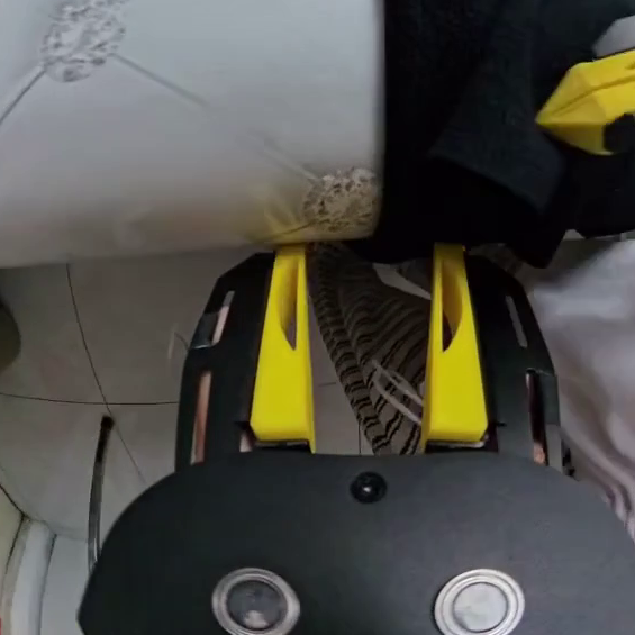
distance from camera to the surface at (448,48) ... 6.8 centimetres.
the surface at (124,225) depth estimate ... 9.4 centimetres.
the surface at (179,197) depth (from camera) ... 8.9 centimetres.
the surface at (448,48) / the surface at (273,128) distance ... 6.2 centimetres.
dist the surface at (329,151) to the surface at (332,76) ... 2.3 centimetres.
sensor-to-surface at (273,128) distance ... 8.0 centimetres.
